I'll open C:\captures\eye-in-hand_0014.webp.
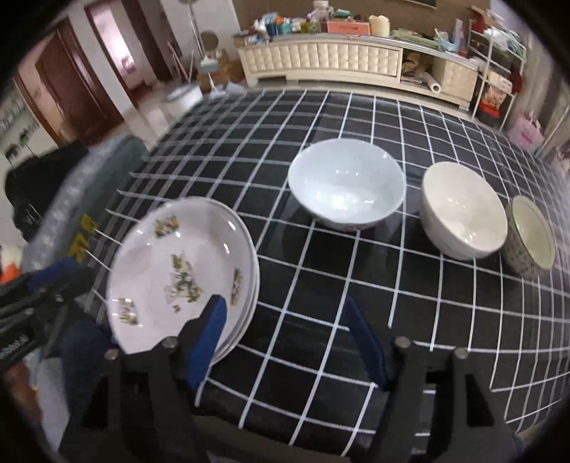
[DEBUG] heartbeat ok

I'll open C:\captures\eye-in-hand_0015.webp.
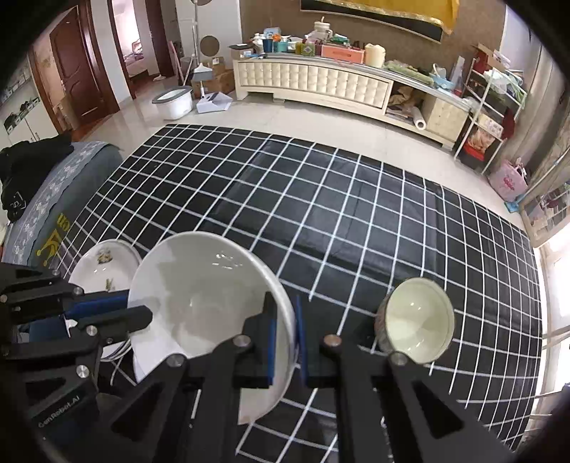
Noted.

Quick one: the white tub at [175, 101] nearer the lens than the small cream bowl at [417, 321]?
nope

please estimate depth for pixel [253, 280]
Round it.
5 inches

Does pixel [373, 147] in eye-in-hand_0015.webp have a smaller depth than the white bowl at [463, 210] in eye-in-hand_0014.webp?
nope

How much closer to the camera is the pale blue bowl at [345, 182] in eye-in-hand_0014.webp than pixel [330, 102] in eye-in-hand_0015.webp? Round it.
40 inches

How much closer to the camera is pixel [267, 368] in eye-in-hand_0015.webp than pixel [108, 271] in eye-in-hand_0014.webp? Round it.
7 inches

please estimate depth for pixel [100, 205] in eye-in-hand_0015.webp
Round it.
14 inches

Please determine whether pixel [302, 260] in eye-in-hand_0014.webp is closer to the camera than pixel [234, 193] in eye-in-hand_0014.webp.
yep

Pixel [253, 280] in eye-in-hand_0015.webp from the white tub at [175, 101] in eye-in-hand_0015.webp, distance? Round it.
65 inches

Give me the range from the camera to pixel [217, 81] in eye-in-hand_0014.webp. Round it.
51 inches

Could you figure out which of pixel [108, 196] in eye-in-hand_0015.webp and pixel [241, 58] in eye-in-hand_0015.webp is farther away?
pixel [241, 58] in eye-in-hand_0015.webp

